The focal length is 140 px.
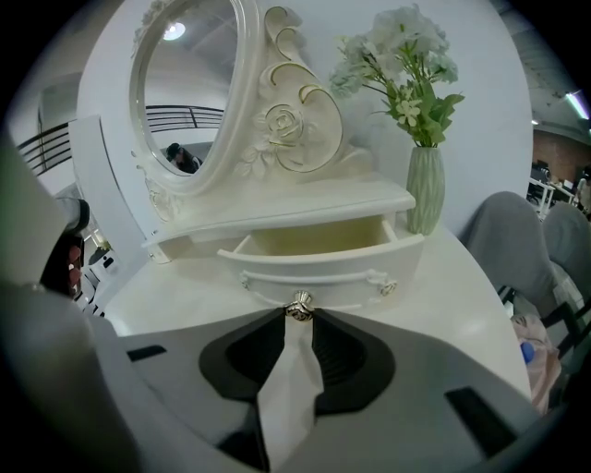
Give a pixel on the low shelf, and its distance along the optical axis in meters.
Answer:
[304,205], 0.131 meters

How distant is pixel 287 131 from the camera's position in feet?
0.56

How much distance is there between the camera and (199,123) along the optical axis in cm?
246.0

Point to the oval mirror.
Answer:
(184, 83)

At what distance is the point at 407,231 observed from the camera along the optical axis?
0.628 ft

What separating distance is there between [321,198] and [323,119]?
0.436ft

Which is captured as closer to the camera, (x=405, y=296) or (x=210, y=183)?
(x=405, y=296)

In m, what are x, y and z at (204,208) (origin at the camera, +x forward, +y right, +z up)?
(0.324, -0.247, 0.080)

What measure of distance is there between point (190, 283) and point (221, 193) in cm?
20.4

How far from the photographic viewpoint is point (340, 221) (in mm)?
107

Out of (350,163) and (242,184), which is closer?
(350,163)

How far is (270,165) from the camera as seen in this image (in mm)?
227

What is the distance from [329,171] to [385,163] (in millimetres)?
99

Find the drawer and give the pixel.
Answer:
[318, 255]

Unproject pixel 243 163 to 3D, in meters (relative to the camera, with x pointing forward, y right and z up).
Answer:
(0.237, -0.104, 0.144)

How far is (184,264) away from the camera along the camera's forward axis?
30.9 cm

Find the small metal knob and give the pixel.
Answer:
[298, 306]

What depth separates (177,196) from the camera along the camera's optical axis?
1.063 ft

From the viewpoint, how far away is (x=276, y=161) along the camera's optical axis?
0.22 meters

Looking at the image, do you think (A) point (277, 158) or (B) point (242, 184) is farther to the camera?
(B) point (242, 184)

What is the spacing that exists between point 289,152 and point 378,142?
14.9cm
